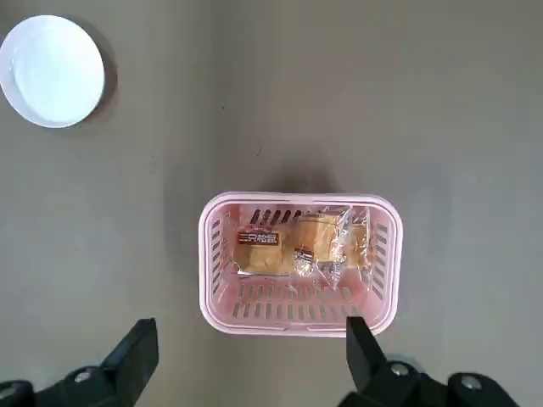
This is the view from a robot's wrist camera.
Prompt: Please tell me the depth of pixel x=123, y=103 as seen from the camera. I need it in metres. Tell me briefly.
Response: Pixel x=123, y=103 lies at roughly 0.58 metres from the camera.

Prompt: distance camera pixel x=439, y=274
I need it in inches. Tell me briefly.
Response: From the lens, pixel x=439, y=274 is about 23 inches away.

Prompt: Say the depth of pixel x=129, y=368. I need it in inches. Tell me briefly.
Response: The camera sees pixel x=129, y=368 at a depth of 4 inches.

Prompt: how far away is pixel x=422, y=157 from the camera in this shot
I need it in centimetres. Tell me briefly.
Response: Measured from the camera, pixel x=422, y=157 is 57 centimetres away.

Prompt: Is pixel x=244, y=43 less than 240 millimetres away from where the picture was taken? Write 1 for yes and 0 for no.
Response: 0

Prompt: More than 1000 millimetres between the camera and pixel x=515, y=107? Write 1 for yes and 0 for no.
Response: 0

